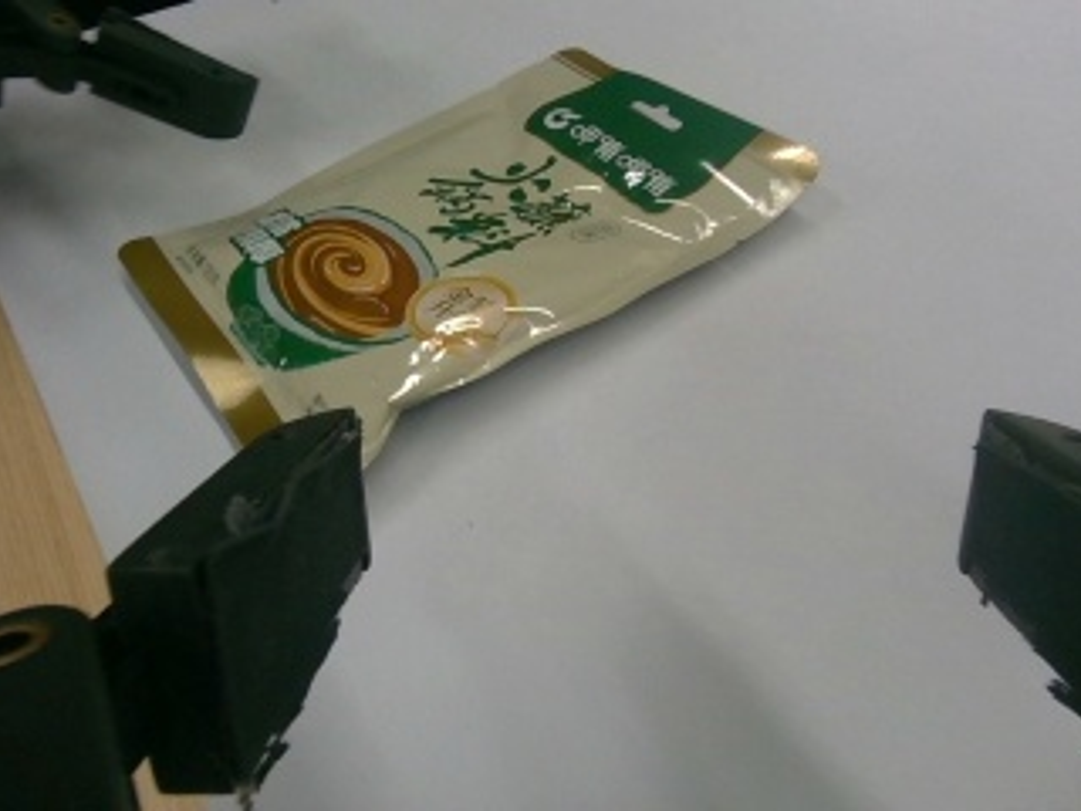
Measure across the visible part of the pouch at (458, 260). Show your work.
Actual span ~ 18.8 cm
Opposite edges: (192, 378), (758, 128)
Apparent span = sqrt((758 - 192)**2 + (378 - 128)**2) = 619 px
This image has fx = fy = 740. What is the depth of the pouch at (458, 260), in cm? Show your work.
Distance from the camera = focal length * actual span / apparent span = 740 * 18.8 / 619 = 22.5 cm
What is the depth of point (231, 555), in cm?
6.4
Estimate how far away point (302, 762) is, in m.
0.15
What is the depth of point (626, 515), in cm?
17.8
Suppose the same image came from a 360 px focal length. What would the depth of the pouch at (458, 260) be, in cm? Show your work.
Distance from the camera = focal length * actual span / apparent span = 360 * 18.8 / 619 = 10.9 cm
